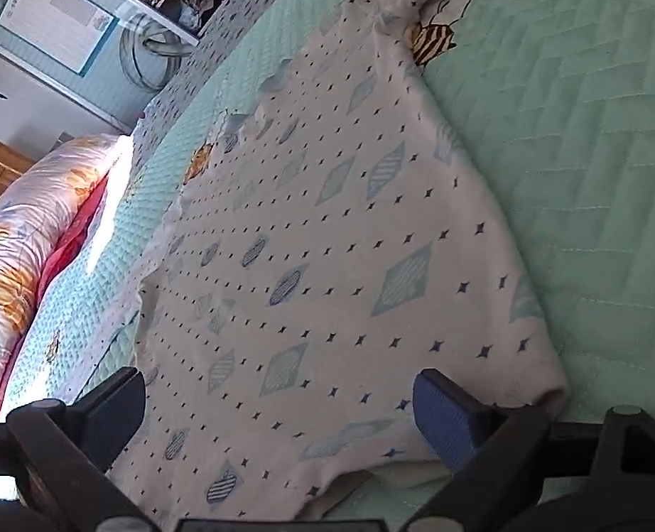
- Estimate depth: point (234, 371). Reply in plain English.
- It's 29.0 cm away.
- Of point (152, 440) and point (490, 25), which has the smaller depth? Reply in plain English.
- Going with point (490, 25).
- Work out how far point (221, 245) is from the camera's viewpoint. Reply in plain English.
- I'd estimate 41.2 cm.
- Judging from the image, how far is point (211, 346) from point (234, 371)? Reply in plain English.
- Straight line: 5.1 cm.
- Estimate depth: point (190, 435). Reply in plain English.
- Roughly 29.4 cm.
